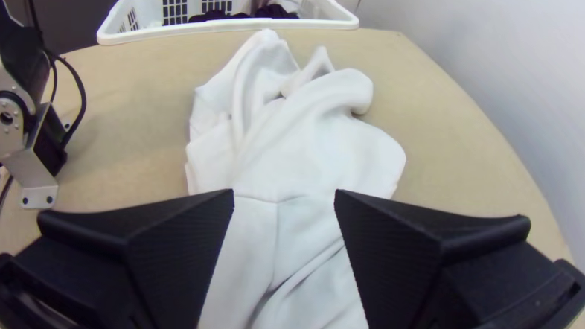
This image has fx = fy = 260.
Operator: How far does the camera sit from the basket seen at 227,27? Answer in centimeters. A rough figure will do.
Robot: 38 cm
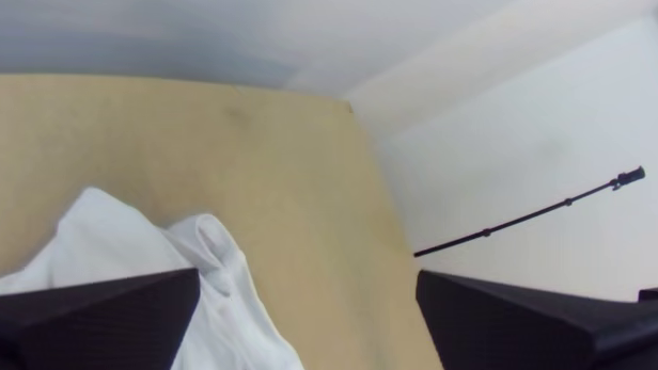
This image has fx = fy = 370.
Operator: How far does the camera sit from the surface at 431,177? Answer in centimeters. A rough figure will do.
Robot: 185 cm
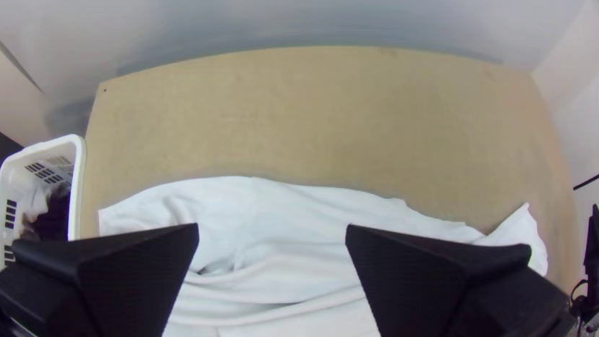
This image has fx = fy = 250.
Operator: How far does the camera sit from the white slatted basket seen at 77,192? Answer in centimeters. A rough figure will do.
Robot: 29 cm
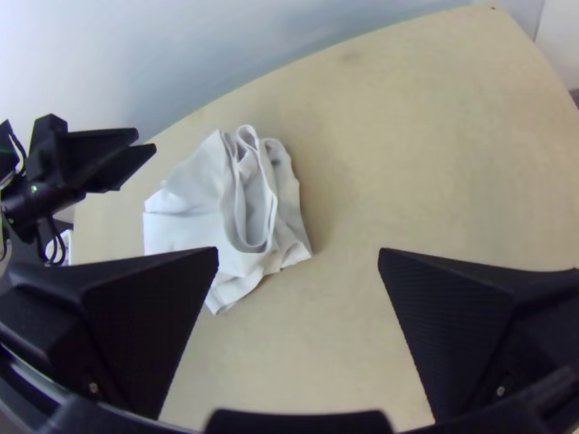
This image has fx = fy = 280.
Operator: How far does the camera sit from the shirt seen at 195,201? Answer in centimeters. A rough figure will do.
Robot: 40 cm
